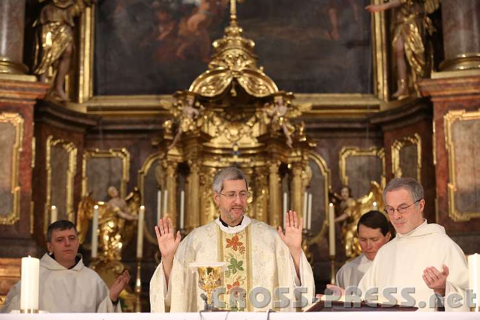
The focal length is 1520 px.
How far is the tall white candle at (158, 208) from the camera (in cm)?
1651.7
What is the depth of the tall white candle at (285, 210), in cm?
1609.1
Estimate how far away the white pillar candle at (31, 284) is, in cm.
847.8
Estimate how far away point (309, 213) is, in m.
15.799
